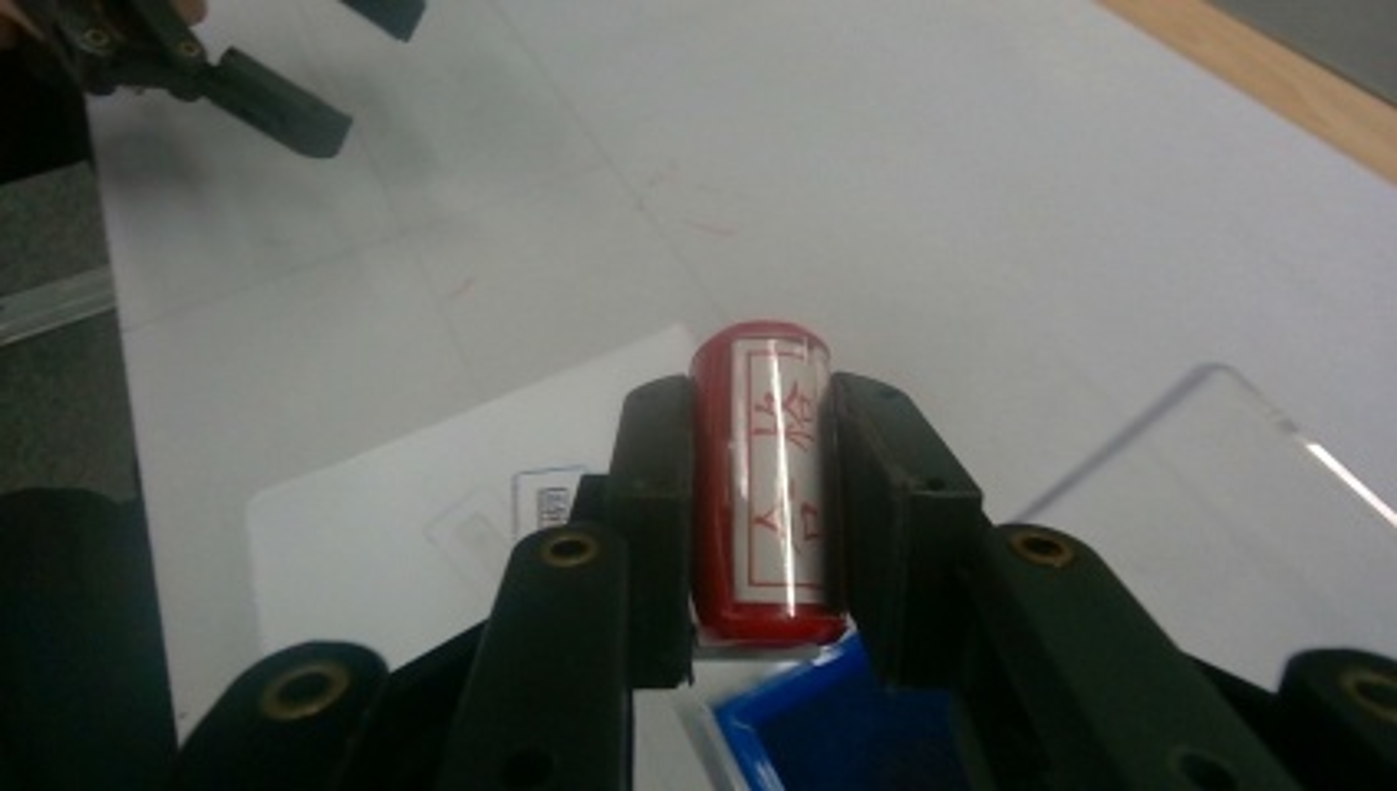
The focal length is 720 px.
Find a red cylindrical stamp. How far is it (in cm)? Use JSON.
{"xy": [762, 591], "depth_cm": 8.4}
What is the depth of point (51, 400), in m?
0.990
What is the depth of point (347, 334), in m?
0.259
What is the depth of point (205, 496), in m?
0.224
